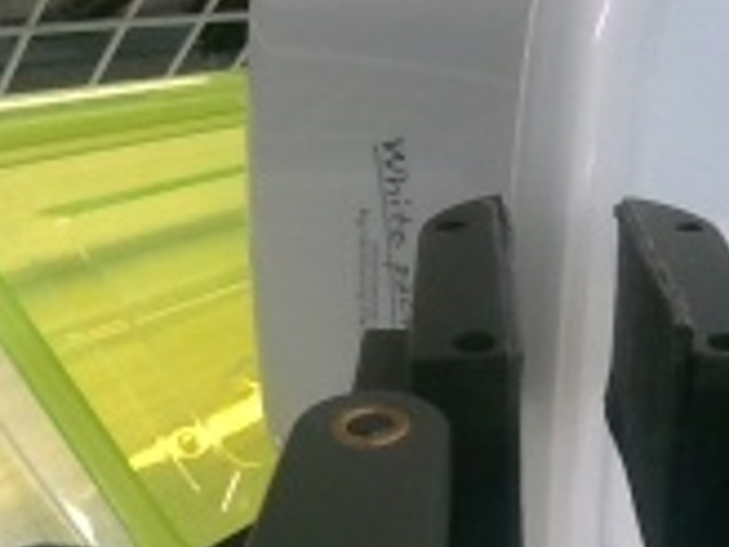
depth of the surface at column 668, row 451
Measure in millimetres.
78mm

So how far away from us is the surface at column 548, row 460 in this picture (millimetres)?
122mm

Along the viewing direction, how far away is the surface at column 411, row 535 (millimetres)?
61mm

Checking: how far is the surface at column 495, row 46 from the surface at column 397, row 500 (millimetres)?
75mm

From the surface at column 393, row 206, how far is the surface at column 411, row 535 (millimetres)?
91mm

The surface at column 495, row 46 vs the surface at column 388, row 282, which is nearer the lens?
The surface at column 495, row 46

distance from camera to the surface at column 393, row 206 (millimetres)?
148mm

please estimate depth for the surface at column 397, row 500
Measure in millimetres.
65mm

